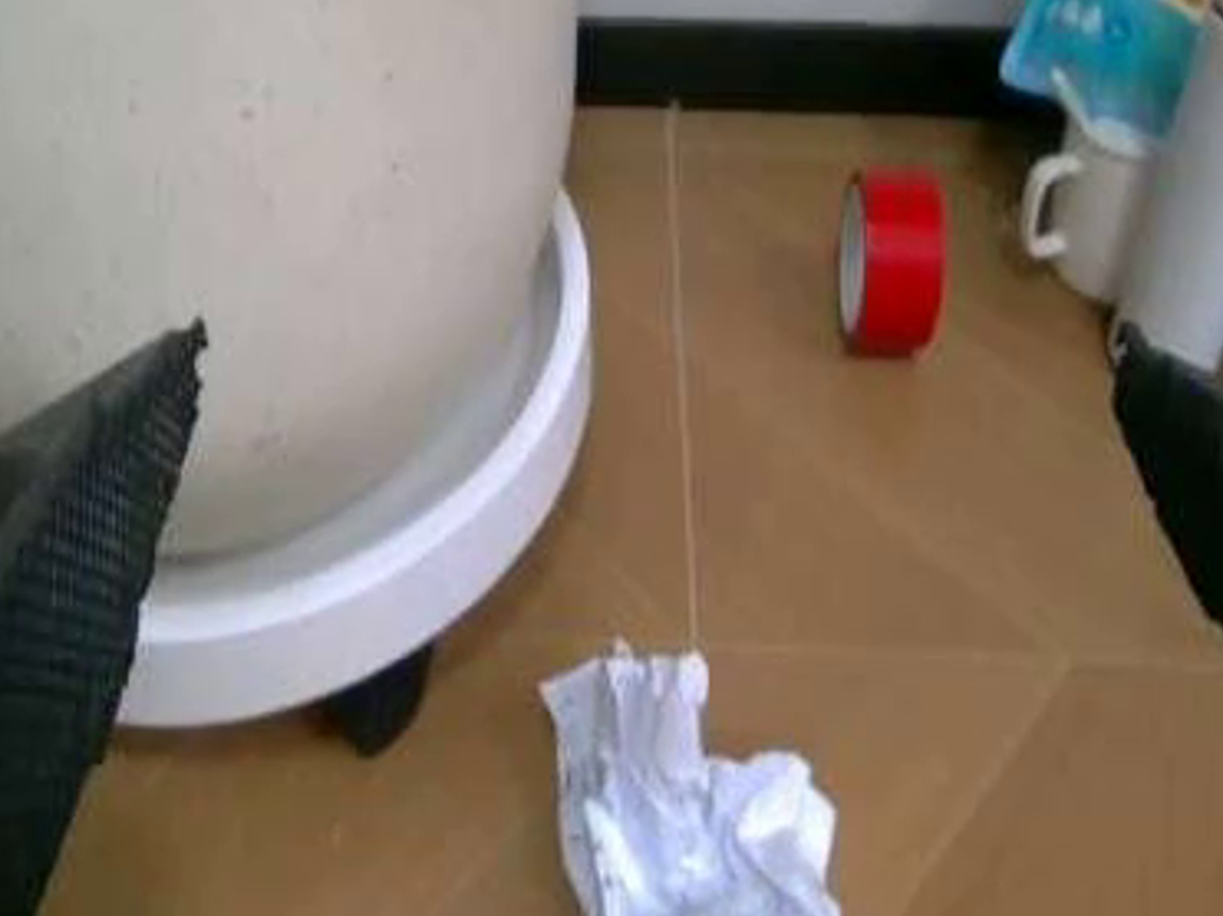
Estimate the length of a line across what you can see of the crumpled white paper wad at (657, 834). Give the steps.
Real span ≈ 13.1 cm
Endpoints: (561, 852), (830, 802)
Apparent span = √((830 − 561)² + (852 − 802)²) = 274 px
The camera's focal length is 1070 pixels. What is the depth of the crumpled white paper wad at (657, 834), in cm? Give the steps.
Depth = focal length × real span ÷ apparent span = 1070 × 13.1 ÷ 274 = 51.2 cm
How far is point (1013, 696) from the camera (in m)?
0.556
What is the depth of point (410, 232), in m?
0.414
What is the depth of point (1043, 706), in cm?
55.2
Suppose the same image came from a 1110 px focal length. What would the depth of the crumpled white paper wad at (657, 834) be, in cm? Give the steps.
Depth = focal length × real span ÷ apparent span = 1110 × 13.1 ÷ 274 = 53.1 cm
